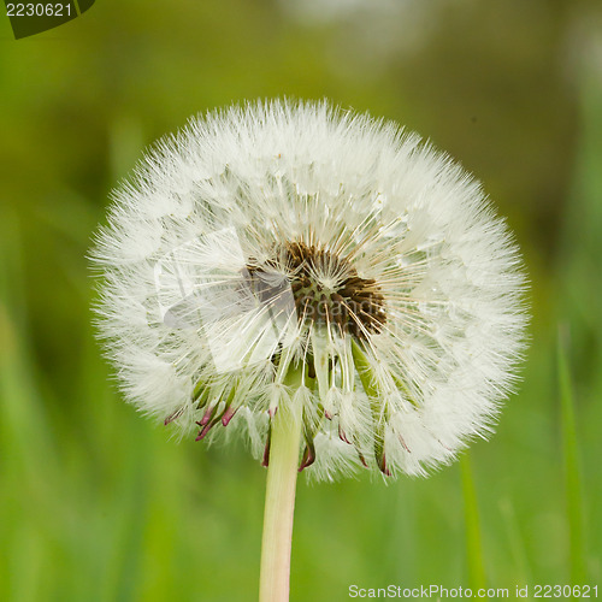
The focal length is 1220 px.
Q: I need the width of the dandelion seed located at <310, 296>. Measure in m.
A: 0.048
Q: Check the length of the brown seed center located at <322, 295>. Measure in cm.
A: 1.6
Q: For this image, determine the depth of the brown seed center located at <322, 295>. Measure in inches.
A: 5.1
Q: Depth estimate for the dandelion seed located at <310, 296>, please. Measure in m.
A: 0.129
